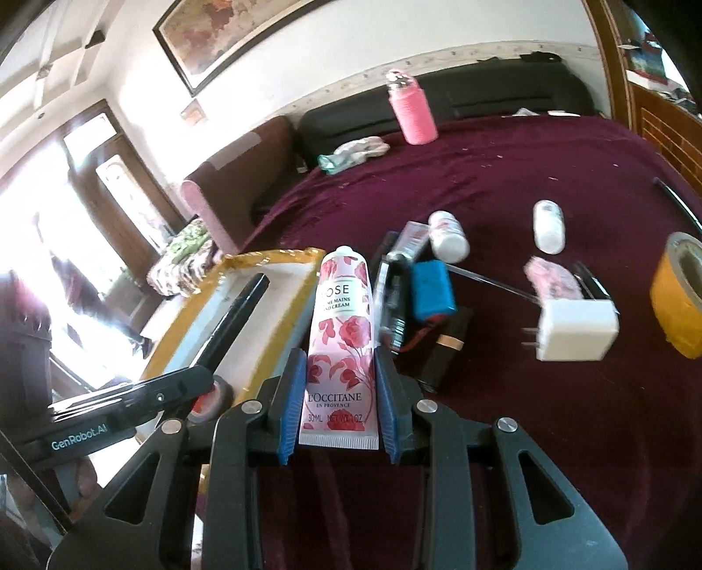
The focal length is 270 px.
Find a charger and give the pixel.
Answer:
(574, 329)

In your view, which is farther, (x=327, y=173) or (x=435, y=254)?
(x=327, y=173)

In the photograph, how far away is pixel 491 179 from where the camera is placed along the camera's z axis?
13.12 inches

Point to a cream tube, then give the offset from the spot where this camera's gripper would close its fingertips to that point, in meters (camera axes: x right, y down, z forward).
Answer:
[342, 333], offset (0.001, -0.017, -0.013)

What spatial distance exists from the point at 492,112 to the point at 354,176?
1.15 m

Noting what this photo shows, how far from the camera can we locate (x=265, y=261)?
369 millimetres

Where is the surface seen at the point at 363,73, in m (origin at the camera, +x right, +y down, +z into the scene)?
(0.166, -1.362, 1.309)

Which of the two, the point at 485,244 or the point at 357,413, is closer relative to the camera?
the point at 357,413

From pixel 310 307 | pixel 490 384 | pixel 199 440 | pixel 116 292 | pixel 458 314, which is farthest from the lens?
pixel 116 292

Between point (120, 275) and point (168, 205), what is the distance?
3.393 ft

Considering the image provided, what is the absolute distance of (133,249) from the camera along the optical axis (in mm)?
2387

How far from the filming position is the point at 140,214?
8.036 feet

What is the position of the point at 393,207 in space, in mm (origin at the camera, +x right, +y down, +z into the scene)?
(85, -122, 389)

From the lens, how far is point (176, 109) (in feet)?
6.07

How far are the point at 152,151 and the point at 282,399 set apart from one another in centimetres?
349.5

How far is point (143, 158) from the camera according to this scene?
238.8 cm

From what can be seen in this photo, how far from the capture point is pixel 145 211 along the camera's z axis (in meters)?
2.49

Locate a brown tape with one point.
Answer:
[675, 298]

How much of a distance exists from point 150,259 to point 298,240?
9.832 feet

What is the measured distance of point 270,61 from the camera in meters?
1.38
